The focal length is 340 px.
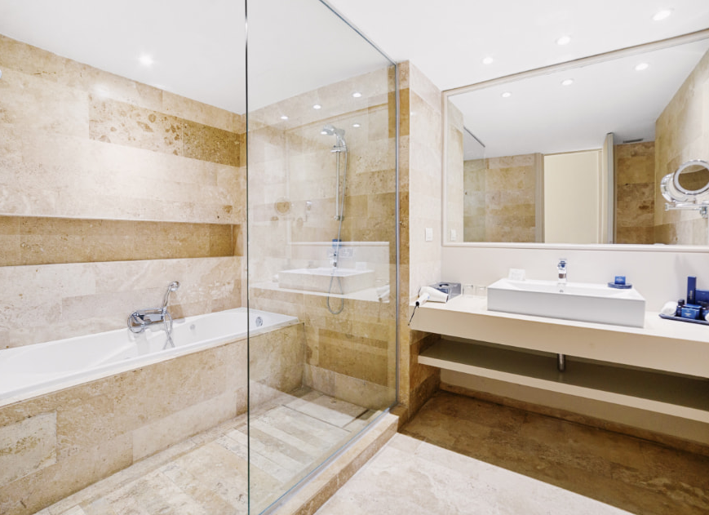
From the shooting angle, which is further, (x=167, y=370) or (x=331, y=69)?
(x=167, y=370)

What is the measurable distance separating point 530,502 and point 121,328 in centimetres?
292

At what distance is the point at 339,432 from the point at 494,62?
96.0 inches

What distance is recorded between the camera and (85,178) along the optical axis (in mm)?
2413

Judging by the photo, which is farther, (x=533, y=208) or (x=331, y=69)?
(x=533, y=208)

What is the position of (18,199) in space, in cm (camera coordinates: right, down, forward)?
(-209, -36, 214)

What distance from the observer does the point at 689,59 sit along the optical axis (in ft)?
6.21

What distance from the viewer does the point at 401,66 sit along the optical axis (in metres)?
2.22

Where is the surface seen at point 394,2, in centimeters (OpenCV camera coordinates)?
(20, -127, 167)

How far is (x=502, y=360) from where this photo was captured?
7.48 ft

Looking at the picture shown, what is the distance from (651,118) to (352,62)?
5.99ft

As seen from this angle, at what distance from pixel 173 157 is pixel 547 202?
2.99m

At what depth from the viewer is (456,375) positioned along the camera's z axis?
275 centimetres

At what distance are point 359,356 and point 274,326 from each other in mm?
752

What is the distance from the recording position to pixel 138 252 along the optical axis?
2.79 meters

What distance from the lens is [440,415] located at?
2444 mm

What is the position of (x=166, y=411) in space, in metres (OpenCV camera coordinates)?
(-1.13, 0.92, 2.07)

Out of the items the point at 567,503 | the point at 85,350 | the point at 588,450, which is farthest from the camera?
the point at 85,350

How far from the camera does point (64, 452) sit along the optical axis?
171 cm

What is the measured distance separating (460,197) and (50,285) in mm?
2962

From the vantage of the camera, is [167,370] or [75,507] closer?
[75,507]

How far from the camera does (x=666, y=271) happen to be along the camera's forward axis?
199 cm

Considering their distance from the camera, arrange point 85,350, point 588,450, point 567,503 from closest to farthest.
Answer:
point 567,503, point 588,450, point 85,350
